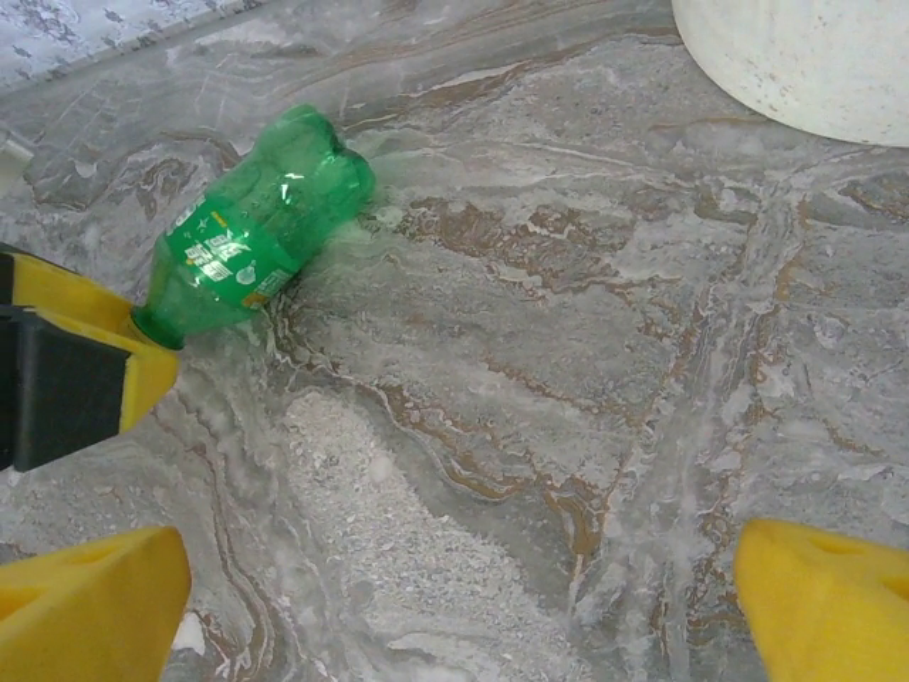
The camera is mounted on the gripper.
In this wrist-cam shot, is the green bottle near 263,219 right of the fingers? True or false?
false
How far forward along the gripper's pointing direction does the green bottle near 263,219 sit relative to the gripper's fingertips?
200 millimeters ahead.
